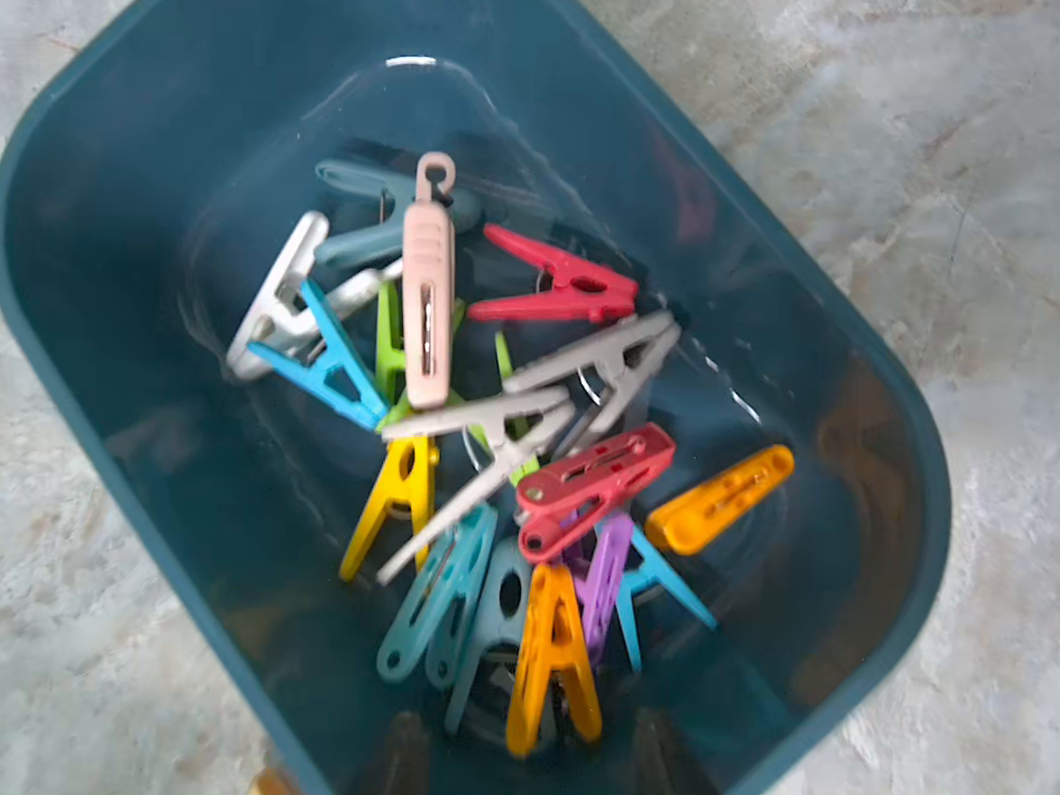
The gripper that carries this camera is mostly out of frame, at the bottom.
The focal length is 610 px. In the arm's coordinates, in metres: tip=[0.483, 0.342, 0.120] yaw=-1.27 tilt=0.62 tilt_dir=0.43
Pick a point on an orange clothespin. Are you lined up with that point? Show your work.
Orange clothespin: at (552, 648)
Where the gripper would land if it went straight down: (539, 634)
Error right in the image ≈ 0.004 m
Error up in the image ≈ -0.004 m
Image right, in the arm's axes = (cos(yaw), sin(yaw)) = (cos(-1.27), sin(-1.27)) = (0.296, -0.955)
Image up, in the arm's axes = (-sin(yaw), cos(yaw)) = (0.955, 0.296)
Move = error right × image right + error up × image up = 0.004 × (0.296, -0.955) + (-0.004) × (0.955, 0.296) = (-0.003, -0.005) m
Target = tip + move = (0.483, 0.342) + (-0.003, -0.005) = (0.480, 0.337) m
Length of the move = √((-0.003)² + (-0.005)²) = 0.006 m
Lined up (within 0.02 m)? 0.006 < 0.02, so yes
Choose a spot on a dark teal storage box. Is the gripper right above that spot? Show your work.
Dark teal storage box: at (360, 24)
Where the gripper would land if it went straight down: (539, 634)
Error right in the image ≈ -0.061 m
Error up in the image ≈ 0.189 m
Image right, in the arm's axes = (cos(yaw), sin(yaw)) = (cos(-1.27), sin(-1.27)) = (0.296, -0.955)
Image up, in the arm's axes = (-sin(yaw), cos(yaw)) = (0.955, 0.296)
Move = error right × image right + error up × image up = -0.061 × (0.296, -0.955) + 0.189 × (0.955, 0.296) = (0.162, 0.114) m
Target = tip + move = (0.483, 0.342) + (0.162, 0.114) = (0.645, 0.456) m
Length of the move = √(0.162² + 0.114²) = 0.198 m
Lined up (within 0.02 m)? 0.198 ≥ 0.02, so no
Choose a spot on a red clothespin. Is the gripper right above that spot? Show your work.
Red clothespin: at (582, 487)
Where the gripper would land if it went straight down: (539, 634)
Error right in the image ≈ 0.013 m
Error up in the image ≈ 0.040 m
Image right, in the arm's axes = (cos(yaw), sin(yaw)) = (cos(-1.27), sin(-1.27)) = (0.296, -0.955)
Image up, in the arm's axes = (-sin(yaw), cos(yaw)) = (0.955, 0.296)
Move = error right × image right + error up × image up = 0.013 × (0.296, -0.955) + 0.040 × (0.955, 0.296) = (0.042, -0.001) m
Target = tip + move = (0.483, 0.342) + (0.042, -0.001) = (0.525, 0.341) m
Length of the move = √(0.042² + (-0.001)²) = 0.042 m
Lined up (within 0.02 m)? 0.042 ≥ 0.02, so no
